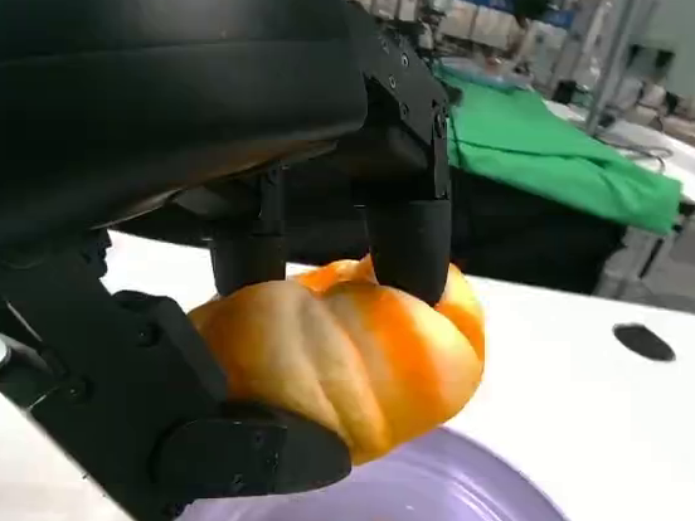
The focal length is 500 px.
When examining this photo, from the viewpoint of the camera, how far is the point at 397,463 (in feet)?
0.863

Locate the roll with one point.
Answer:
(350, 361)

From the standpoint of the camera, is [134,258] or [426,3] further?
[426,3]

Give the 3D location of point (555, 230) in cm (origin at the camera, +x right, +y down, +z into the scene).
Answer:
(29.3, -4.2, 68.1)

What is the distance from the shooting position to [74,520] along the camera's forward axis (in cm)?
22.1

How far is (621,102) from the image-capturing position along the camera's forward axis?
119.2 centimetres

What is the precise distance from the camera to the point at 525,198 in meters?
0.664

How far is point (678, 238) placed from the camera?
68.8cm

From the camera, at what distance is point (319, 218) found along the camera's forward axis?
662mm

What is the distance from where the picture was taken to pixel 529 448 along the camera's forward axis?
30.6cm

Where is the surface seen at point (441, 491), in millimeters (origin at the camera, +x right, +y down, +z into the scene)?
(49, 120, 253)

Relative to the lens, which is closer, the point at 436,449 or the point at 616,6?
the point at 436,449

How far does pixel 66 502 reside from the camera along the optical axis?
8.93 inches

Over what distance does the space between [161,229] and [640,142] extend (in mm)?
1173

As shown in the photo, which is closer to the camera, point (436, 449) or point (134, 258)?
point (436, 449)

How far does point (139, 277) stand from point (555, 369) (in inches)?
13.32

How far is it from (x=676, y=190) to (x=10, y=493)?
0.758 meters
